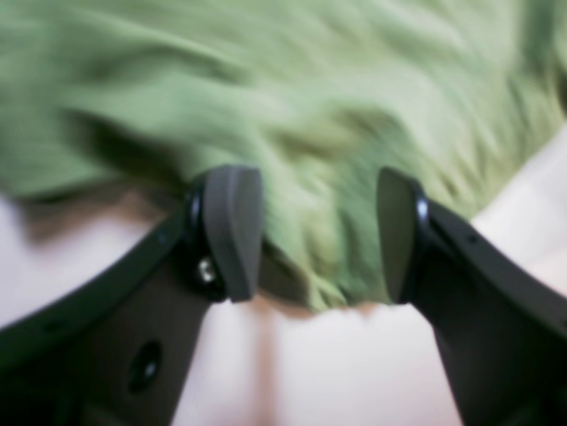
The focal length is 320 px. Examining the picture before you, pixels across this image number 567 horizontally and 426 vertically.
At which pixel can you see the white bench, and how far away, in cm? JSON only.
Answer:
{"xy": [323, 366], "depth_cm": 27.8}

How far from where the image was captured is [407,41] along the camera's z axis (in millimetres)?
202

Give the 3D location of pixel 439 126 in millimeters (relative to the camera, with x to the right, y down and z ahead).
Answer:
(113, -62, 224)

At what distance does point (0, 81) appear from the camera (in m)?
0.139

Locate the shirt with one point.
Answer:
(294, 118)

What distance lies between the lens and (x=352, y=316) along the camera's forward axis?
0.271 meters

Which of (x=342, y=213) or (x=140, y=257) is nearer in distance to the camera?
(x=140, y=257)

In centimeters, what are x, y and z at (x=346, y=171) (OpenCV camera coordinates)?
(4.1, -2.7, 20.6)

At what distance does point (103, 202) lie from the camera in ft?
0.574

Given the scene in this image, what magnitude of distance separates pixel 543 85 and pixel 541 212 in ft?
0.480

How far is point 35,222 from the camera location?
169 mm

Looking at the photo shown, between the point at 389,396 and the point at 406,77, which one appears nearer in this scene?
the point at 406,77

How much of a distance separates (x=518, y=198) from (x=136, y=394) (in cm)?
36.0

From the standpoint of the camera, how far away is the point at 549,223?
0.346 m

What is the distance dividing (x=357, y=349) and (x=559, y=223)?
0.964 ft

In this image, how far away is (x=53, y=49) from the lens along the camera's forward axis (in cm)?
14.0

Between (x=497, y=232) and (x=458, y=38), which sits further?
(x=497, y=232)

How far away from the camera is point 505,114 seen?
0.252 metres

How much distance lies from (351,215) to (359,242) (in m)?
0.022
